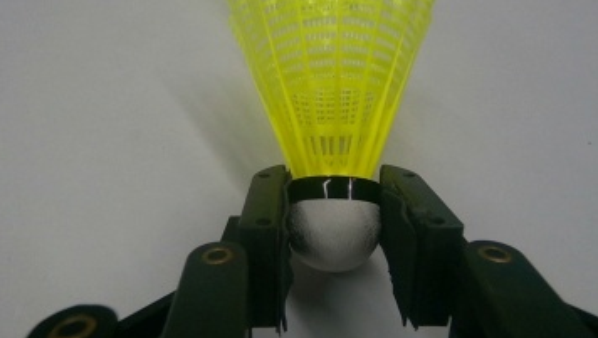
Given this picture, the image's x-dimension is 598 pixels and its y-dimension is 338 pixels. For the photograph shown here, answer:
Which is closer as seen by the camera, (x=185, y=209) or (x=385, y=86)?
(x=385, y=86)

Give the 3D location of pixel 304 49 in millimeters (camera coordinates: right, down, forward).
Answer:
(1, -28, 85)

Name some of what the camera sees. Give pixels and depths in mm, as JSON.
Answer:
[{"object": "white table cover", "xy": [73, 96], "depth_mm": 134}, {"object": "yellow shuttlecock", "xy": [333, 96], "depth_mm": 86}]

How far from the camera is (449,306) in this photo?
0.072 meters

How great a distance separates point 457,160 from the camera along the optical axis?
136 millimetres

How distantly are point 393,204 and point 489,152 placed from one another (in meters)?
0.079

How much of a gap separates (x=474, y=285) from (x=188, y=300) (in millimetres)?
46

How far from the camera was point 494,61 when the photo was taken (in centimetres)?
16.4

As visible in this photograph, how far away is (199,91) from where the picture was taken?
0.141 m

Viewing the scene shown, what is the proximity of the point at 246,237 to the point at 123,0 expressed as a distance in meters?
0.143

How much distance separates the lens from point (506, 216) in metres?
0.127

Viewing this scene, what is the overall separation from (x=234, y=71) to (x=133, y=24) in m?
0.050

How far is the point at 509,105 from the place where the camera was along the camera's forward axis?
0.152 metres

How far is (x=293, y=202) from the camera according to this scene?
8.6 centimetres

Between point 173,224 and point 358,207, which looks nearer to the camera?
point 358,207

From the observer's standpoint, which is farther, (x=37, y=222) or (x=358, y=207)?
(x=37, y=222)

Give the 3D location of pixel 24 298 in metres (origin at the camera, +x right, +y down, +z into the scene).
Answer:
(-0.077, 0.036, 0.101)

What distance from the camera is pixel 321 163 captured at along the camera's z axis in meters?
0.089
